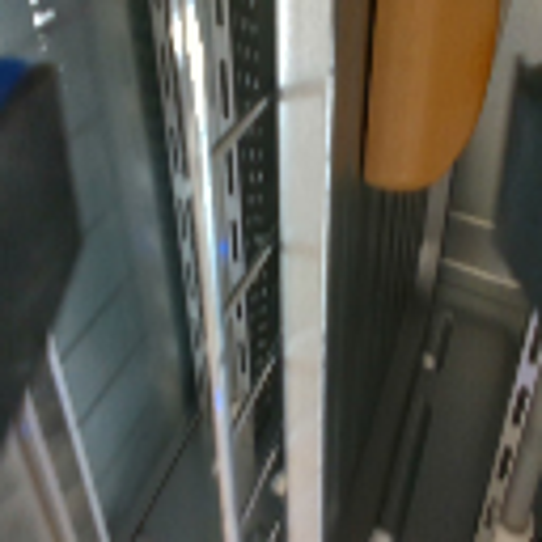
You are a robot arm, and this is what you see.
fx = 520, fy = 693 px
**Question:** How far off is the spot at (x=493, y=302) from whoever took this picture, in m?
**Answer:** 0.295

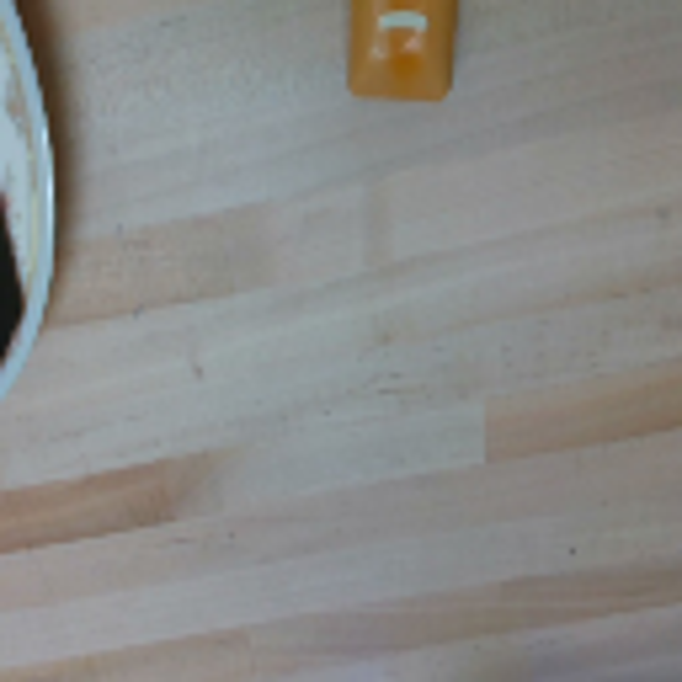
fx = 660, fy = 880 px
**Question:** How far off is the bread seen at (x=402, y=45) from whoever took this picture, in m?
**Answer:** 0.283

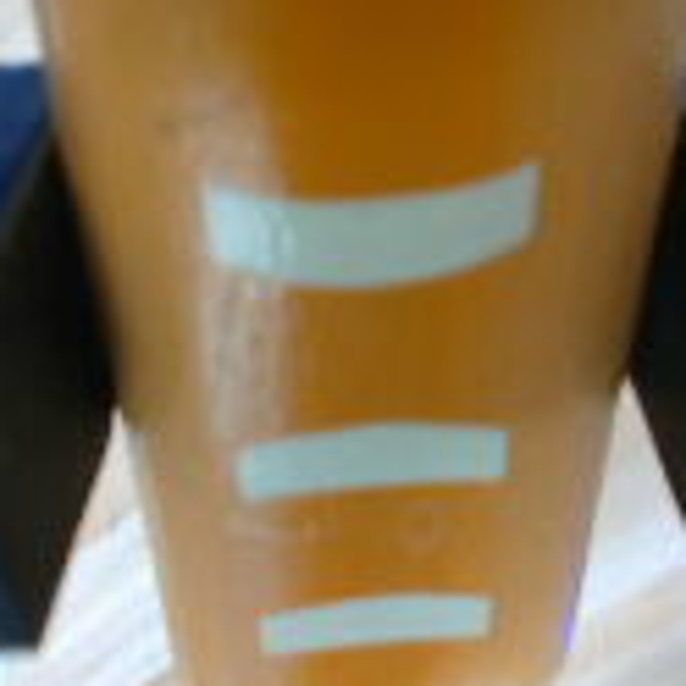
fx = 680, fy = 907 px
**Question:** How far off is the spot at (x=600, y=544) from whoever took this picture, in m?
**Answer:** 0.292

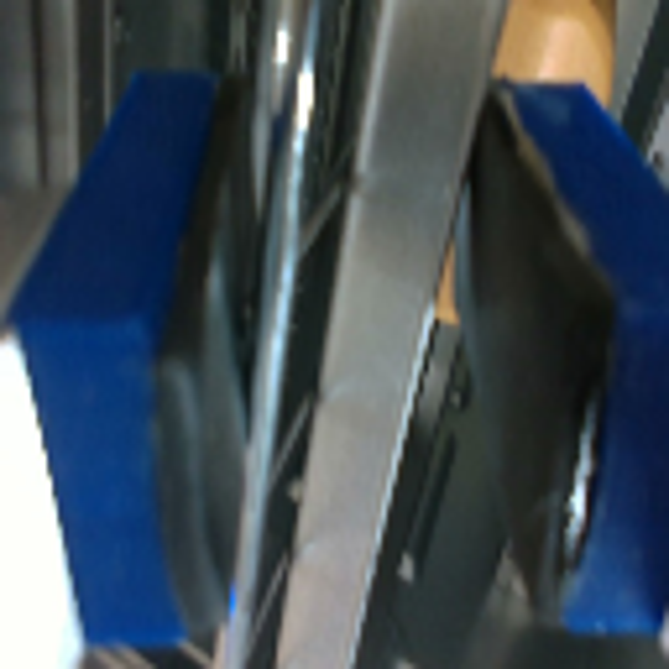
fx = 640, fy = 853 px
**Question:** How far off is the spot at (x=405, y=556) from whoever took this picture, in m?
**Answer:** 0.264

